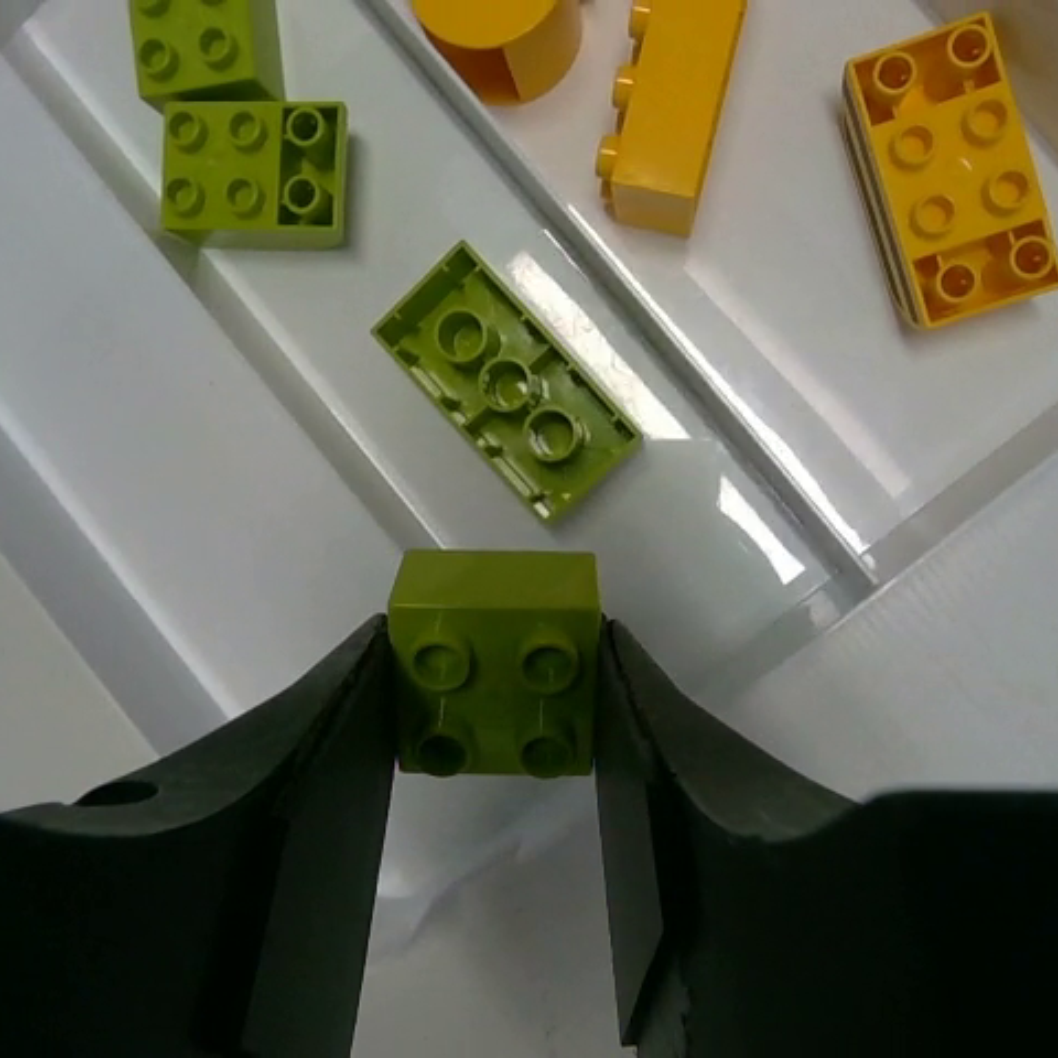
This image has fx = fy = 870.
Q: Would the square lime brick seen at <254, 170> make it through a 0.02 metres-wide passage? True or false?
A: False.
Q: Could you tell me how far apart the studs-up lime brick seen at <494, 629> and the square lime brick seen at <254, 170> really are, in metres? Digits only.
A: 0.146
